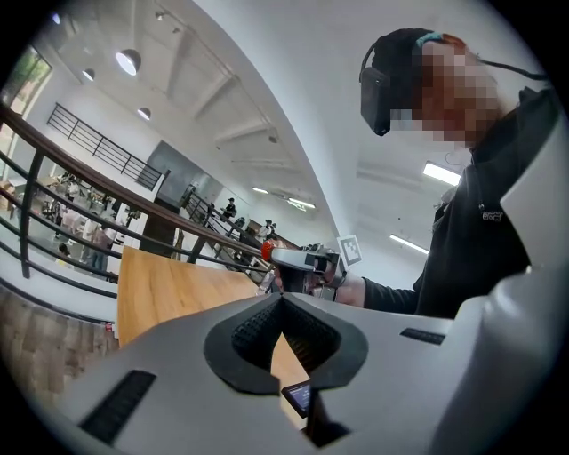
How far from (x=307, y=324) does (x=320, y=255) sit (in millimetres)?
189

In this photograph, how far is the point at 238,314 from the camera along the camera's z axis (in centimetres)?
7.3

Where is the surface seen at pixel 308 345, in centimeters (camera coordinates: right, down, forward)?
(1.7, 7.9, 7.4)

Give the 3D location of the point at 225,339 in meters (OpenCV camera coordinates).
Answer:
(-0.028, 0.053, 0.051)

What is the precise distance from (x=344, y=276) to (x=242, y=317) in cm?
24.7

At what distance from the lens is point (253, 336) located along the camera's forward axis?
0.07 m

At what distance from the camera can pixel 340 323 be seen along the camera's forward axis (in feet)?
0.20

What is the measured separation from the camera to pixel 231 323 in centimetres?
6.4

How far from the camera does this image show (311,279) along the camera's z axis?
259 mm

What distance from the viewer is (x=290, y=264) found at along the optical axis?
23.2cm

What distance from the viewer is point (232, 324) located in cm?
6.2

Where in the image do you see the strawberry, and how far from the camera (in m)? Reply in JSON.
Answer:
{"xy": [268, 250], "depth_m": 0.240}

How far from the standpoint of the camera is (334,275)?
0.815 ft
